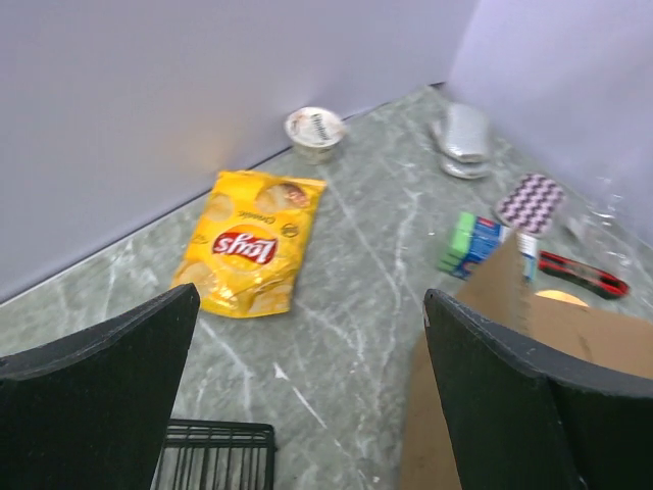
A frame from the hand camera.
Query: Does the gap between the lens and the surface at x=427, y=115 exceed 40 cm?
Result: yes
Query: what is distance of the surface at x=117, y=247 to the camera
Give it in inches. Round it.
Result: The surface at x=117, y=247 sits about 22 in away.
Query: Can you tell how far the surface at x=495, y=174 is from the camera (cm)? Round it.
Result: I'd estimate 72 cm.
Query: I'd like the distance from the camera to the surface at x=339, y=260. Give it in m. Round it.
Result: Somewhere near 0.59 m.
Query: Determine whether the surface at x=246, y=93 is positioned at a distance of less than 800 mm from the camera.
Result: yes
